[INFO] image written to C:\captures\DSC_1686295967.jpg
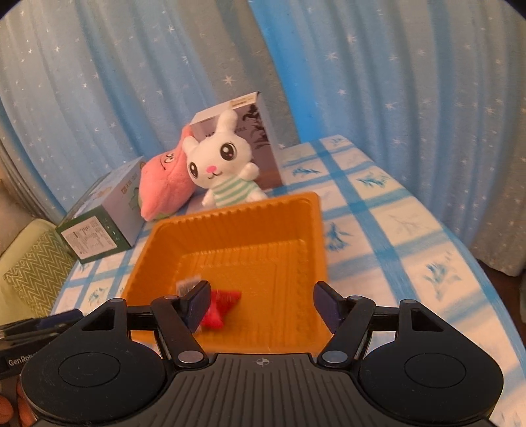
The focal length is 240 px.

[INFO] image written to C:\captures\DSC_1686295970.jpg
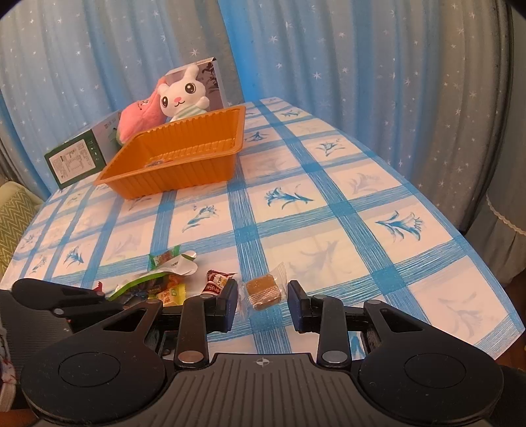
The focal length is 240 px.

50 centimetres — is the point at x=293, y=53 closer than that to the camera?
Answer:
No
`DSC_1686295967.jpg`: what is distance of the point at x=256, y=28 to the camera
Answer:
44.4 centimetres
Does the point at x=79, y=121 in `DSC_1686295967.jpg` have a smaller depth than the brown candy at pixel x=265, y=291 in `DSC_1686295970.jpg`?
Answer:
No
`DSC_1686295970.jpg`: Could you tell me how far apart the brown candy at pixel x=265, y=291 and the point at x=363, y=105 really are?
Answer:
85.0 centimetres
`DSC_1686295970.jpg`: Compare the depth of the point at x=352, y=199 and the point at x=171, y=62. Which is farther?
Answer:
The point at x=171, y=62
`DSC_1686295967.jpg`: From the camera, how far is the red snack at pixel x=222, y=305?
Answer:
29.2 centimetres
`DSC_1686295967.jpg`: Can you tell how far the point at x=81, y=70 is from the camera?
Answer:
51.8 centimetres
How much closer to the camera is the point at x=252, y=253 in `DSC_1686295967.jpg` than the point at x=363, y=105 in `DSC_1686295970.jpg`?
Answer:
38.0 centimetres
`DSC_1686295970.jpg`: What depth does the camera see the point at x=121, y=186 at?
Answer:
37.0 centimetres
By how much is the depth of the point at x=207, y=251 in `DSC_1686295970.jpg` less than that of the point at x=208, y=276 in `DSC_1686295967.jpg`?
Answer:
8.2 centimetres
